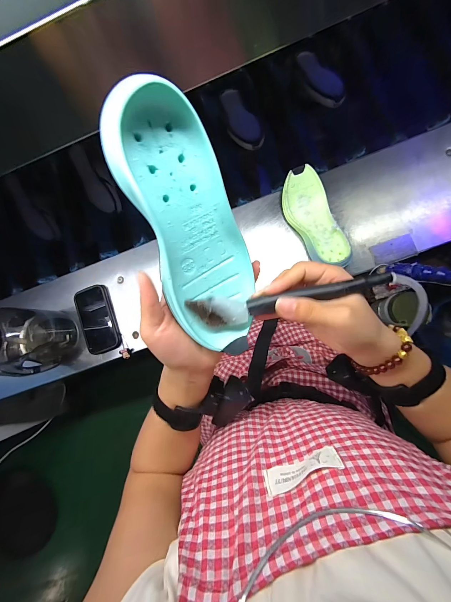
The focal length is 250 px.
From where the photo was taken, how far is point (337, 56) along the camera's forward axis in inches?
28.22

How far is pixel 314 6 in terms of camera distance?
490 millimetres

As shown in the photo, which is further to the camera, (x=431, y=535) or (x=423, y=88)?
(x=423, y=88)

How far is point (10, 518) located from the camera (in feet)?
4.902

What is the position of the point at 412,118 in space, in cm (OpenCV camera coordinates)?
(45.6, -44.6, 62.1)

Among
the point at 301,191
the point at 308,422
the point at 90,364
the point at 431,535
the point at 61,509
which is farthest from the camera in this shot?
the point at 61,509

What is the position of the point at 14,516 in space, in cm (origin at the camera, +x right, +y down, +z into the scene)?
(-125.8, 128.5, 151.5)

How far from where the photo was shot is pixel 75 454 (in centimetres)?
161.6

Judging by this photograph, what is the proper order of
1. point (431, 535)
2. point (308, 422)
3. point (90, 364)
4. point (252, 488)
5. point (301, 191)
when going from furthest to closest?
point (90, 364)
point (301, 191)
point (308, 422)
point (252, 488)
point (431, 535)

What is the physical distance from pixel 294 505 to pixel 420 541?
77 millimetres

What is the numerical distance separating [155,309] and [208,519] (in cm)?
17.0

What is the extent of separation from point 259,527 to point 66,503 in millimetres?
1993

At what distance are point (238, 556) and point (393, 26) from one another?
105.7 centimetres

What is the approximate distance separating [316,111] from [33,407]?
1.488 m

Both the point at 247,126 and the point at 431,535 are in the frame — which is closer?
the point at 431,535

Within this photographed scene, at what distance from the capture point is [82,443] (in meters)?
1.630

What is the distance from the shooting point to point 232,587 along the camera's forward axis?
154 millimetres

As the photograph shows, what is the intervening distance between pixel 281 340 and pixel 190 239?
377 millimetres

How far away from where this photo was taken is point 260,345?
0.482 metres

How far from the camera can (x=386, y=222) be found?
21.29 inches

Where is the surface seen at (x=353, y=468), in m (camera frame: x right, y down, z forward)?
(0.102, 0.134, 0.203)

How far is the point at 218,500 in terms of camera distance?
213 mm

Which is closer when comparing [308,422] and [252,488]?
[252,488]
